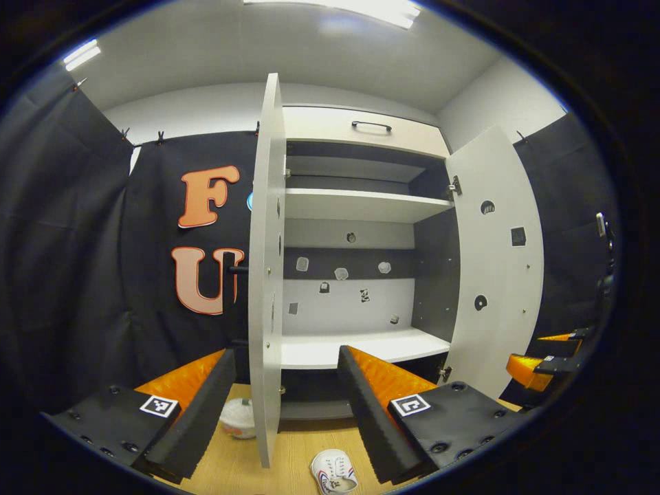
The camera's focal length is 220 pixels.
Using depth, how far is the cabinet at column 359, row 227 from the point at column 171, row 383, in cm? -> 72.2
What's the range from the camera to the cabinet at column 359, row 227, in cm? -> 75.2
Distance, the point at column 239, row 229 to the point at column 461, row 279, in cm? -> 81.2
Is the point at column 199, row 185 more in the foreground than the point at column 171, row 383? (Y/N) -> N
whats closer to the camera the point at column 181, row 236 or the point at column 390, row 380 -> point at column 390, row 380
what is distance of the point at column 299, row 244 to the camera
(Unit: cm) -> 70.7
The point at column 461, row 279 vs the point at column 239, row 229: is the first one farther from the camera? (Y/N) -> N
Quick check: how far is the point at column 181, row 236 from the point at column 390, row 380, in cm? -> 95.0
